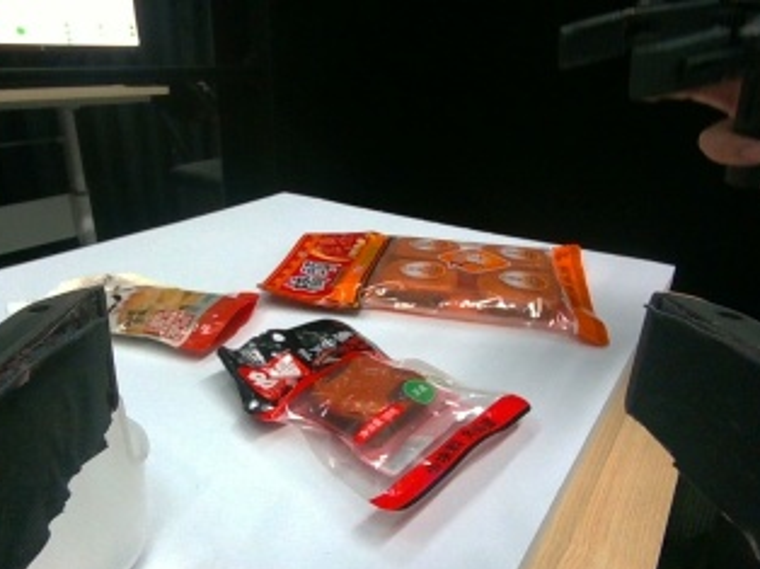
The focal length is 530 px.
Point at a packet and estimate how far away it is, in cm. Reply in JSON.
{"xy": [470, 282], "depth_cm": 42.2}
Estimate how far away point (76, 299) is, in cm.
8.5
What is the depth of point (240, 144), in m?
1.614
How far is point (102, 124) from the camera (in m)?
2.267
